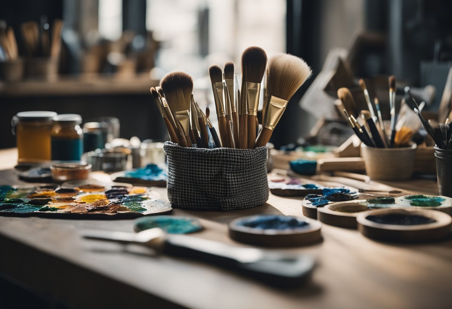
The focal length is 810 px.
<question>Which is closer to the camera if you compare the palette with blue paint at x=274, y=231 and the brush holder cup at x=216, y=178?
[A] the palette with blue paint
[B] the brush holder cup</question>
<answer>[A]</answer>
<question>In the actual world, the paintbrush at x=250, y=94 is how far from the brush holder cup at x=216, y=178?
[A] 19 cm
[B] 9 cm
[C] 38 cm</question>
<answer>[B]</answer>
<question>Please tell me how long the palette with blue paint at x=274, y=231 is.
[A] 73 cm
[B] 35 cm
[C] 17 cm
[D] 8 cm</question>
<answer>[D]</answer>
<question>What depth would a depth sensor at the camera report for the paintbrush at x=250, y=94?
[A] 9 cm
[B] 40 cm
[C] 83 cm
[D] 19 cm</question>
<answer>[C]</answer>
<question>Longest visible extent of the brush holder cup at x=216, y=178?
[A] 16 cm
[B] 10 cm</question>
<answer>[B]</answer>
